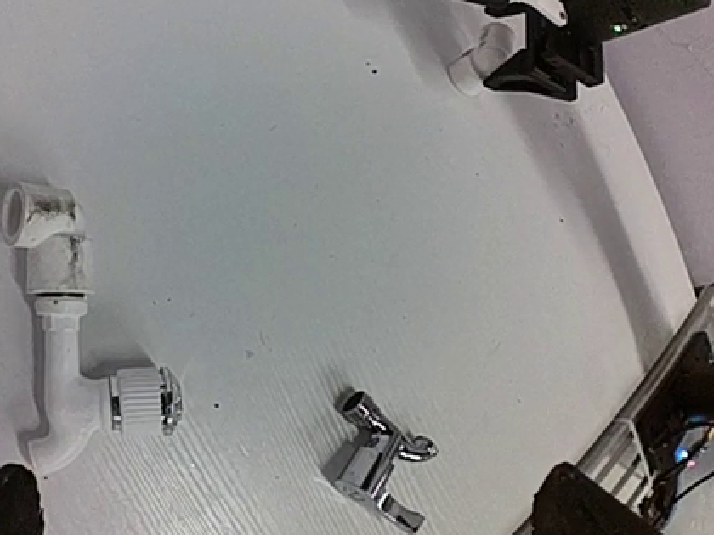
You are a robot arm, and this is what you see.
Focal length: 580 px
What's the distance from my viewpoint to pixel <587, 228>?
Pixel <587, 228> has a depth from the camera of 0.567 m.

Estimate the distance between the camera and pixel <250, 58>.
The range from the camera to pixel <250, 58> is 0.389 m.

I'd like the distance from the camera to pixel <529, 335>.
The depth at pixel <529, 335> is 0.490 m.

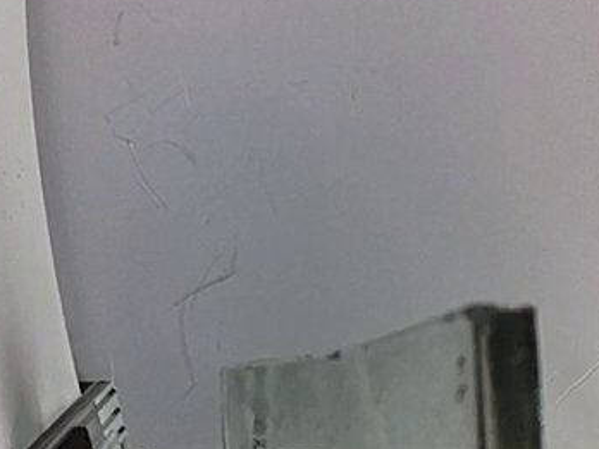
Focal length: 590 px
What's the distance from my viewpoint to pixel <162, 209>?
Pixel <162, 209> has a depth from the camera of 0.701 m.

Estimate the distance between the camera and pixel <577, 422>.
The range from the camera to pixel <577, 422> is 0.695 m.

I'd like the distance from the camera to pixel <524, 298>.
The depth at pixel <524, 298> is 0.680 m.

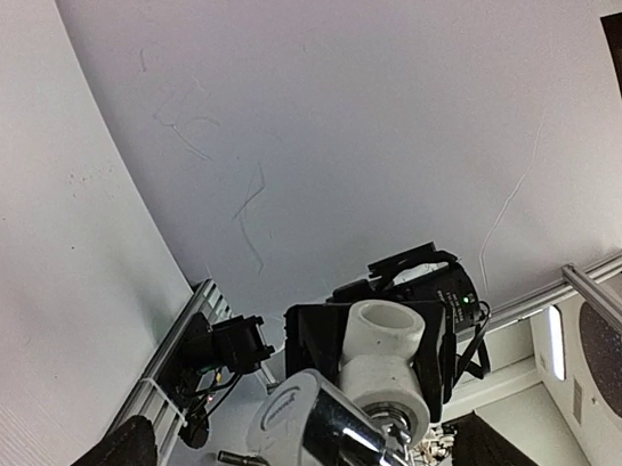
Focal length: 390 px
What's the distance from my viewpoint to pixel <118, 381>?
Pixel <118, 381> has a depth from the camera of 0.452 m.

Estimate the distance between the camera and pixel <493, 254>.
The range from the camera to pixel <493, 254> is 0.717 m.

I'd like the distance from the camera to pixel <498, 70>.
The depth at pixel <498, 70> is 0.596 m.

